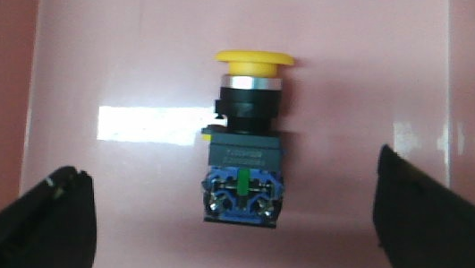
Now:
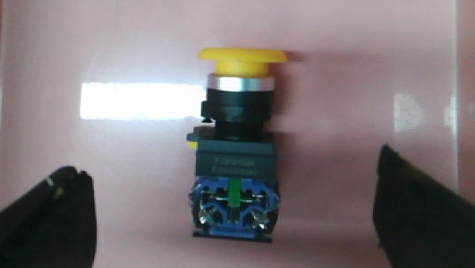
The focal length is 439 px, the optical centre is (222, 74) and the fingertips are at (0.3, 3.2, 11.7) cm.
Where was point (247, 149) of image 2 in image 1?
[256, 142]
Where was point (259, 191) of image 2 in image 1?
[266, 180]
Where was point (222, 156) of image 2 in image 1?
[233, 148]
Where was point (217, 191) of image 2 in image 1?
[227, 180]
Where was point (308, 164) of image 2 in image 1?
[310, 163]
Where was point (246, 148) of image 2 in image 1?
[255, 141]
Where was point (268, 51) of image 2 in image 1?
[277, 54]
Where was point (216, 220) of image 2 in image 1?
[225, 207]
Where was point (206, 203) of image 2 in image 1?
[217, 191]
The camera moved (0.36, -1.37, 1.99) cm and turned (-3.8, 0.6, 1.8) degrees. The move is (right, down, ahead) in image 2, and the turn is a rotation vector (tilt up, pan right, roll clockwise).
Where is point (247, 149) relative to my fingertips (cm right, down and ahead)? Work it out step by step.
Same point in image 1: (256, 142)
Lens distortion: small
With the camera's turn undone = (256, 142) rotated by (3.8, -0.6, -1.8) degrees = (253, 111)
Parallax in y = 111 − 149 = -38 px
Pixels from centre = 111 − 74 = 37 px
Depth = (focal length × move down − pixels from centre × move ahead) ÷ parallax = (439 × (-1.37) − 37 × 1.99) ÷ (-38) = (-601.43 − 73.63) ÷ (-38) = -675.06 ÷ (-38) = 17.8 cm
Right of the camera = (x − centre x) × depth ÷ focal length = (247 − 222) × 17.8 ÷ 439 = 1.0 cm
Down from the camera = (y − centre y) × depth ÷ focal length = (149 − 74) × 17.8 ÷ 439 = 3.0 cm
Offset = (right, down, depth) − fingertips = (1.0, 3.0, 17.8) − (0.3, 3.2, 11.7) = (0.7, -0.2, 6.1) cm
Would closing now pinch that exact spot? no
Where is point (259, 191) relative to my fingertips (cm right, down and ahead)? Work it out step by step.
Same point in image 1: (266, 180)
Lens distortion: small
With the camera's turn undone = (266, 180) rotated by (3.8, -0.6, -1.8) degrees = (264, 148)
Parallax in y = 148 − 191 = -43 px
Pixels from centre = 148 − 74 = 74 px
Depth = (focal length × move down − pixels from centre × move ahead) ÷ parallax = (439 × (-1.37) − 74 × 1.99) ÷ (-43) = (-601.43 − 147.26) ÷ (-43) = -748.69 ÷ (-43) = 17.4 cm
Right of the camera = (x − centre x) × depth ÷ focal length = (259 − 222) × 17.4 ÷ 439 = 1.5 cm
Down from the camera = (y − centre y) × depth ÷ focal length = (191 − 74) × 17.4 ÷ 439 = 4.6 cm
Offset = (right, down, depth) − fingertips = (1.5, 4.6, 17.4) − (0.3, 3.2, 11.7) = (1.2, 1.4, 5.7) cm
Would closing now pinch that exact spot? no
